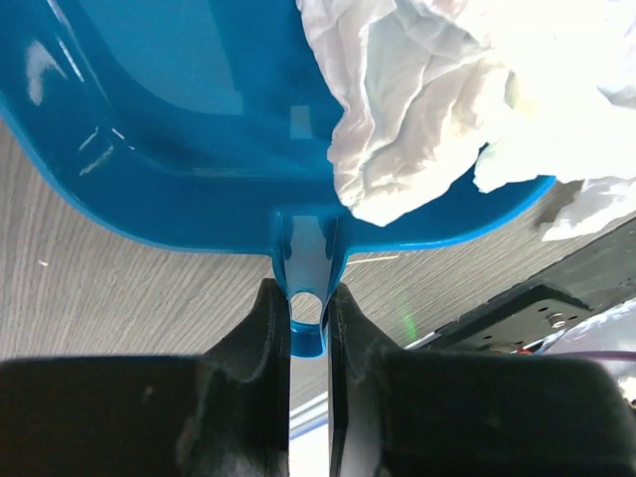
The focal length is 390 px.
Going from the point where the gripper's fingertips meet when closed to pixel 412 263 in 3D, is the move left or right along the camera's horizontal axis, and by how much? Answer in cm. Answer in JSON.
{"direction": "right", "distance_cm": 4.7}

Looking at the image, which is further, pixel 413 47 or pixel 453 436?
pixel 413 47

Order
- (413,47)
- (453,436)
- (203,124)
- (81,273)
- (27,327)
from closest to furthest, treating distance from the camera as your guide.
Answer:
1. (453,436)
2. (413,47)
3. (203,124)
4. (81,273)
5. (27,327)

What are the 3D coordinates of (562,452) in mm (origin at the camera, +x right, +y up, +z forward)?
(19, -16, 29)

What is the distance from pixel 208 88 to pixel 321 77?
2.8cm

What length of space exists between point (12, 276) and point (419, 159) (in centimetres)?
14.7

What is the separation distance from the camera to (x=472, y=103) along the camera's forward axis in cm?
6.4

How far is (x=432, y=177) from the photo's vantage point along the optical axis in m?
0.074

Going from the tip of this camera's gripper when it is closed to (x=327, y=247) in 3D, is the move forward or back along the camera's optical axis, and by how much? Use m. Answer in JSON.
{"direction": "back", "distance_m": 0.031}

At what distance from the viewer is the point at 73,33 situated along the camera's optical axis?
3.28 inches

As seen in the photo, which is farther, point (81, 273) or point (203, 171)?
point (81, 273)

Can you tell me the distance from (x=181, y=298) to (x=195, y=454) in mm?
144

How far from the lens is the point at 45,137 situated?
0.082 m

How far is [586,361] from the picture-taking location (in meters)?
0.035

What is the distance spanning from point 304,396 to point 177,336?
0.549 feet

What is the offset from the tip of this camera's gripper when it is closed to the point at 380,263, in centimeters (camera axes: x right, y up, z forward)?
(3.1, 0.8, 2.6)

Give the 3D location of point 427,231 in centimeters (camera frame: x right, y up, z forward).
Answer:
(2.8, 0.3, 10.2)

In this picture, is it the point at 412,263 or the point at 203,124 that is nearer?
the point at 203,124

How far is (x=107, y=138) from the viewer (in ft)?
0.330

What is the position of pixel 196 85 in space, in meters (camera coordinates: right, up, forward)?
(-0.030, 0.038, 0.096)

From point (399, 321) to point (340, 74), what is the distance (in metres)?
0.186

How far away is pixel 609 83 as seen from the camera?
2.64 inches

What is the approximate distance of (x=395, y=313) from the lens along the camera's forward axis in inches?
8.74

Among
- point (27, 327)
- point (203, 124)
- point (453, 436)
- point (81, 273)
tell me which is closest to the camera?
point (453, 436)

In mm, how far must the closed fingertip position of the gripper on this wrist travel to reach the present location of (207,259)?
41

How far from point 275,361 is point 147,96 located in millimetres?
72

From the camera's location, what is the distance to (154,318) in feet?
0.588
